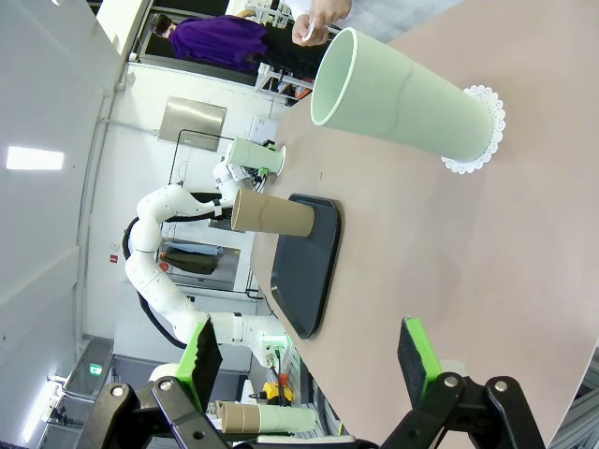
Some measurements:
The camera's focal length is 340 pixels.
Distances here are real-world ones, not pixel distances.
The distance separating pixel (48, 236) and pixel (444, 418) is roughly 3735 mm.
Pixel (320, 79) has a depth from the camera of 294 mm.
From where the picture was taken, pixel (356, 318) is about 473 mm away.
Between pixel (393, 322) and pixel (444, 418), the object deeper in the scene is pixel (393, 322).
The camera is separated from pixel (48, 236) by 2743 mm.
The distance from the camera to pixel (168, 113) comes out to 4071 mm.
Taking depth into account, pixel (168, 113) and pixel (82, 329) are 3168 mm apart.
